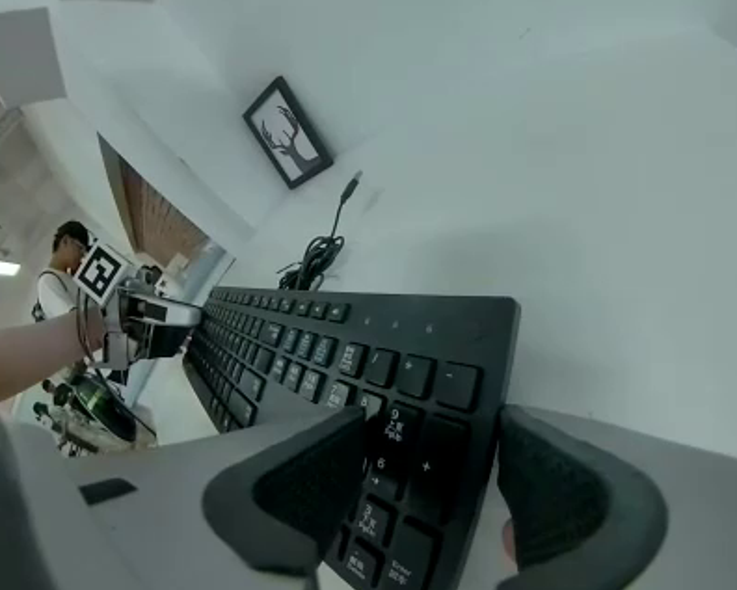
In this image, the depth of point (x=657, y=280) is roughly 3.1 in.
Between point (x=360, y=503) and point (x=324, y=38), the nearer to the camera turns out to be point (x=360, y=503).
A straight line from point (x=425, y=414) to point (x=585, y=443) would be 2.3 in long.
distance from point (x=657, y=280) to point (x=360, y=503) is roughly 6.2 in
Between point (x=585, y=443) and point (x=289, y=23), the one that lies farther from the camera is point (x=289, y=23).
